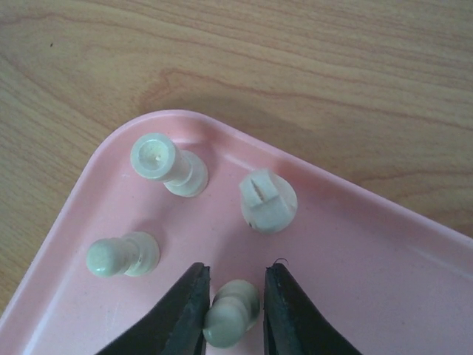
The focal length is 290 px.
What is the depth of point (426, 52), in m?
0.104
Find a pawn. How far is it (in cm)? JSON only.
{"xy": [131, 254], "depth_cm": 9.3}
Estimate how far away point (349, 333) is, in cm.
9.2
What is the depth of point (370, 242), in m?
0.094
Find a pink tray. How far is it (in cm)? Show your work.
Position in the image: (385, 271)
Endpoints: (49, 232), (457, 232)
Apparent span = 457 − 49 = 408 px
Actual span ≈ 13.3 cm
Distance = focal length × actual span / apparent span = 290 × 13.3 / 408 = 9.5 cm
